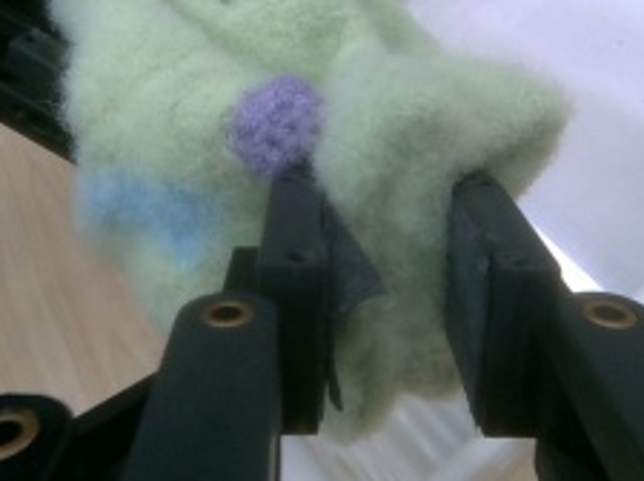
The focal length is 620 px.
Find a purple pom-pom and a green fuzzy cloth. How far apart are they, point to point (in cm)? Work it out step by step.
Purple pom-pom: at (276, 130), depth ≈ 9.1 cm
Green fuzzy cloth: at (181, 41), depth ≈ 10.3 cm
Offset in the image plane ≈ 2.3 cm
Depth offset = 10.3 - 9.1 = 1.2 cm
Distance = sqrt(offset in the image plane^2 + depth offset^2) = sqrt(2.3^2 + 1.2^2) = 2.6 cm
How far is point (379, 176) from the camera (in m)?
0.09
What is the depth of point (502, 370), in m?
0.07
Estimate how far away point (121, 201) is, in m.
0.10
